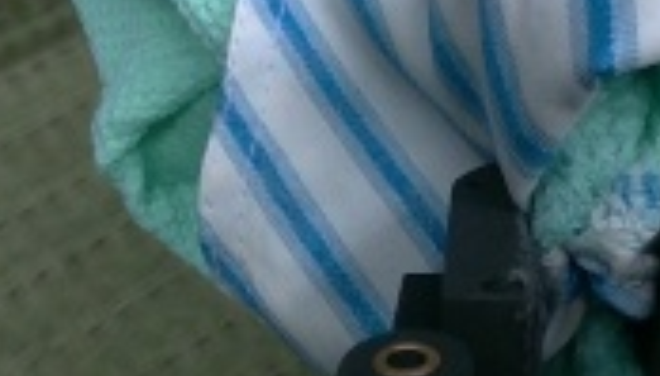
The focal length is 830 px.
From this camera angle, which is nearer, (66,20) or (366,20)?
(366,20)

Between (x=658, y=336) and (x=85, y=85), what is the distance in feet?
0.926

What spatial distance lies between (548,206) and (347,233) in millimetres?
32

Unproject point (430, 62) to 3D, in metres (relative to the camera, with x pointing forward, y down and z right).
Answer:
(0.097, -0.015, 0.012)

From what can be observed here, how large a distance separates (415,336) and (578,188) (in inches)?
1.05

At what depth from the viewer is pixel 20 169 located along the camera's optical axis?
12.69 inches

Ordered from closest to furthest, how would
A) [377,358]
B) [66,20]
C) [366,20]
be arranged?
[377,358] < [366,20] < [66,20]

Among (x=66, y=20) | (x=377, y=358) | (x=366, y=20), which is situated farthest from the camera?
(x=66, y=20)

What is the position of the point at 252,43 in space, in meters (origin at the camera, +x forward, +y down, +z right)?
(0.108, -0.018, -0.009)

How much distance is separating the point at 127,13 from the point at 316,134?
0.147 feet

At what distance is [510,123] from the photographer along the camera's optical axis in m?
0.084

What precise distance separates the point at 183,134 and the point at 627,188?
0.257 feet

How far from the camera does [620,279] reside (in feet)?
0.293

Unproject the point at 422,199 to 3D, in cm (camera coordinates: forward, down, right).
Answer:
(10.8, 0.1, 1.2)

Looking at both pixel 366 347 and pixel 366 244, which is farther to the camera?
pixel 366 244

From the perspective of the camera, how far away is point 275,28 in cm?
10.7

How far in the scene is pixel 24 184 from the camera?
0.320 meters

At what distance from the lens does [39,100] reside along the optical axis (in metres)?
0.333

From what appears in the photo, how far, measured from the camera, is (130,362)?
0.288m

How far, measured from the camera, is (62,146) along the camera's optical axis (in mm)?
324

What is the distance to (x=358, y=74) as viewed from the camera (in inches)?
4.18

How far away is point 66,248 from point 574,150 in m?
0.250

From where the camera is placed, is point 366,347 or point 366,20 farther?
point 366,20
